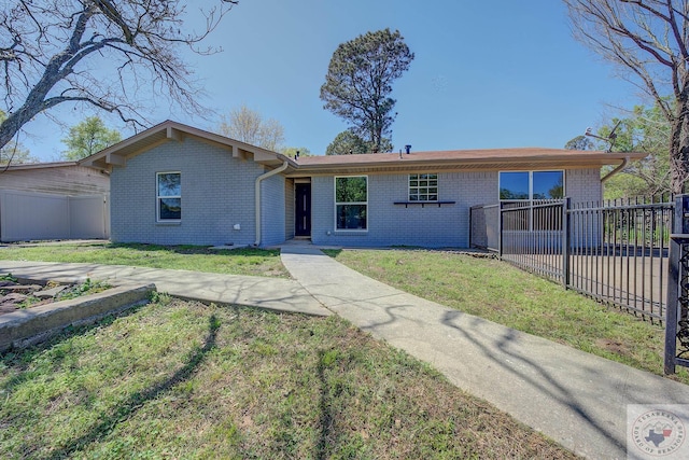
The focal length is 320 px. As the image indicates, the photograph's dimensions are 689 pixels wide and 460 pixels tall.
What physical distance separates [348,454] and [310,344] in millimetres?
1174

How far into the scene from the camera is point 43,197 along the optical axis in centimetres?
1420

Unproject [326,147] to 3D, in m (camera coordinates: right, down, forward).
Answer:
(-1.62, -7.55, 29.12)

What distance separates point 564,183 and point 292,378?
36.2 ft

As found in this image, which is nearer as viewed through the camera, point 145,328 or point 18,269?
point 145,328

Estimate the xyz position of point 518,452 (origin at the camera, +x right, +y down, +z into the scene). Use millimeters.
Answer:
(865, 1109, 1592)

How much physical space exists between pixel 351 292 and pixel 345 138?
23.8 meters

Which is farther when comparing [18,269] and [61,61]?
[61,61]

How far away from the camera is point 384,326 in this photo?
10.2 feet

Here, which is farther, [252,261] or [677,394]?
[252,261]

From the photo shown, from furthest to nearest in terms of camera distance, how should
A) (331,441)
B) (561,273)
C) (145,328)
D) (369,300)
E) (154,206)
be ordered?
(154,206) > (561,273) > (369,300) > (145,328) > (331,441)

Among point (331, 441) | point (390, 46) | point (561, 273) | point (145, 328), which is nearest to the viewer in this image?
point (331, 441)

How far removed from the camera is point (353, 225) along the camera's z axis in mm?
11234

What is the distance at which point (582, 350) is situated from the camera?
2752mm

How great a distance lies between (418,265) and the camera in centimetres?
661

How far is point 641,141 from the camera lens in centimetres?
2094

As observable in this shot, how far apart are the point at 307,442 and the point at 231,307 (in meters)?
2.25

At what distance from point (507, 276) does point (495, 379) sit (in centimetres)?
401

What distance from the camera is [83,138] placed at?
29562 millimetres

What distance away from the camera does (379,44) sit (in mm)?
24328

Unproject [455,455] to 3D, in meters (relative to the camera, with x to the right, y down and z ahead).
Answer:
(0.55, 1.11, 1.58)

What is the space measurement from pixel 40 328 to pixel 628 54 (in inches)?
695

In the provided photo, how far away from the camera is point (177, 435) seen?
1746mm
